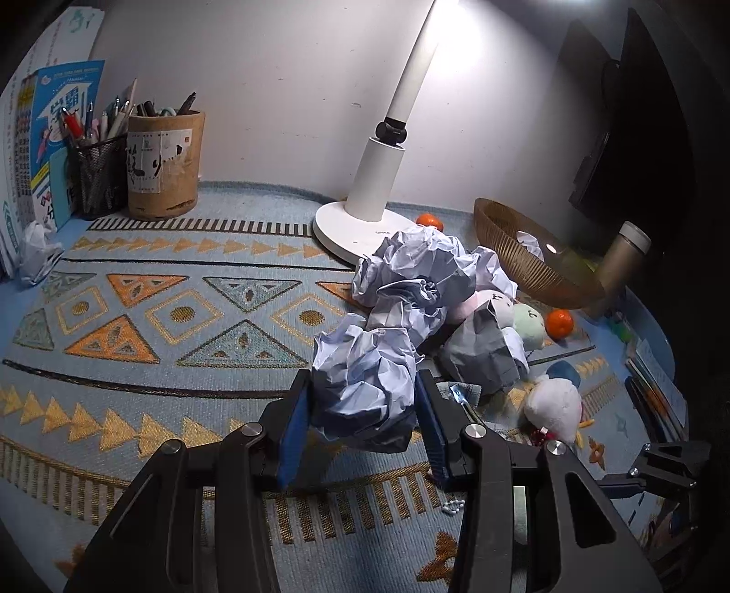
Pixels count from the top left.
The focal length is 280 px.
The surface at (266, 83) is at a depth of 255 millimeters.
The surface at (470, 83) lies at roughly 302 millimeters from the camera.
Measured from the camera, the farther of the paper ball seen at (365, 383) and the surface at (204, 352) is the surface at (204, 352).
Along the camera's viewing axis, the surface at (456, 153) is 386 millimeters out.
